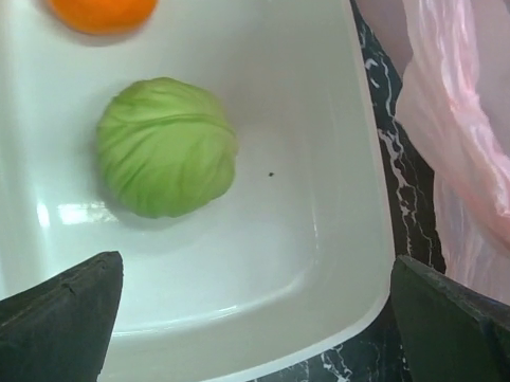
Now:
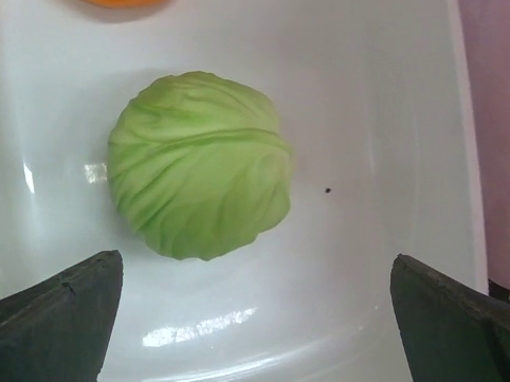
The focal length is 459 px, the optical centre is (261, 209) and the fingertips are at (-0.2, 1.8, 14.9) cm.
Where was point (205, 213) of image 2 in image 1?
[170, 174]
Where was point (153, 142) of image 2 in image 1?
[130, 123]
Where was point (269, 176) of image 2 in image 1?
[216, 148]
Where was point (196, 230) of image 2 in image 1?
[163, 187]
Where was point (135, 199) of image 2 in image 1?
[117, 167]
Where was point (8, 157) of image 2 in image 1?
[19, 149]
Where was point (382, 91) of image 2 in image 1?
[309, 97]
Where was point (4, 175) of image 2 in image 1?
[15, 163]
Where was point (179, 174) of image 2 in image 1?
[149, 145]
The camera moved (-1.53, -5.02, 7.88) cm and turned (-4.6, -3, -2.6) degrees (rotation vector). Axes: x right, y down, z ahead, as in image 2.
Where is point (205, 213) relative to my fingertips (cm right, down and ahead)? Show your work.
In image 1: (170, 174)
Lens distortion: small
Without the rotation = (170, 174) rotated by (4.6, 3, 2.6) degrees = (197, 134)
Shift in y = 134 - 213 = -79 px
Pixels from centre = 134 - 209 = -75 px
Depth = (focal length * move down - pixels from centre * move ahead) / shift = (459 * (-5.02) - (-75) * 7.88) / (-79) = (-2304.18 - (-591)) / (-79) = -1713.18 / (-79) = 21.7 cm
Right of the camera = (x - centre x) * depth / focal length = (205 - 261) * 21.7 / 459 = -2.6 cm
Down from the camera = (y - centre y) * depth / focal length = (213 - 209) * 21.7 / 459 = 0.2 cm
From the fingertips = (right, down, depth) - fingertips = (-2.6, 0.2, 21.7) - (-0.2, 1.8, 14.9) = (-2.4, -1.6, 6.8) cm
Would the fingertips close on that exact spot? no
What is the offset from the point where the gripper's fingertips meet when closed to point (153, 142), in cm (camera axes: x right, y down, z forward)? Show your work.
In image 1: (130, 123)
Lens distortion: small
Without the rotation = (130, 123) rotated by (4.6, 3, 2.6) degrees = (158, 80)
Shift in y = 80 - 142 = -62 px
Pixels from centre = 80 - 209 = -129 px
Depth = (focal length * move down - pixels from centre * move ahead) / shift = (459 * (-5.02) - (-129) * 7.88) / (-62) = (-2304.18 - (-1016.52)) / (-62) = -1287.66 / (-62) = 20.8 cm
Right of the camera = (x - centre x) * depth / focal length = (153 - 261) * 20.8 / 459 = -4.9 cm
Down from the camera = (y - centre y) * depth / focal length = (142 - 209) * 20.8 / 459 = -3.0 cm
From the fingertips = (right, down, depth) - fingertips = (-4.9, -3.0, 20.8) - (-0.2, 1.8, 14.9) = (-4.7, -4.8, 5.9) cm
Would the fingertips close on that exact spot? no
